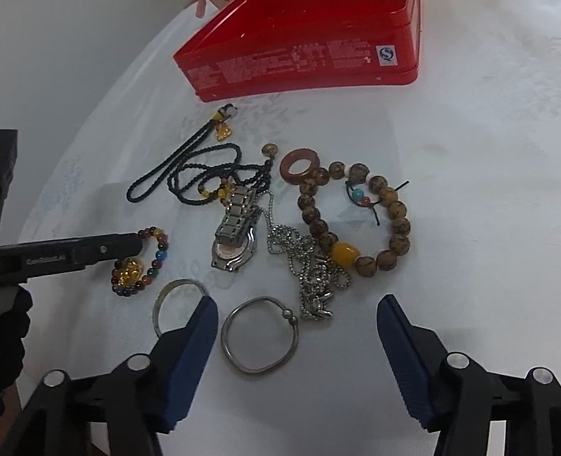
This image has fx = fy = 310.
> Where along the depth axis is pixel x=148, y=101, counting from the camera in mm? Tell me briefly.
The camera is 421 mm from pixel x=148, y=101.
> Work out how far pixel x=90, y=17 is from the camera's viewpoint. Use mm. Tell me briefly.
Pixel x=90, y=17 sits about 948 mm away.
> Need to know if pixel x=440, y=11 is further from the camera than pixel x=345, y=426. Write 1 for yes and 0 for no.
1
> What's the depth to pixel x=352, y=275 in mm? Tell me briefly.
Approximately 165 mm.
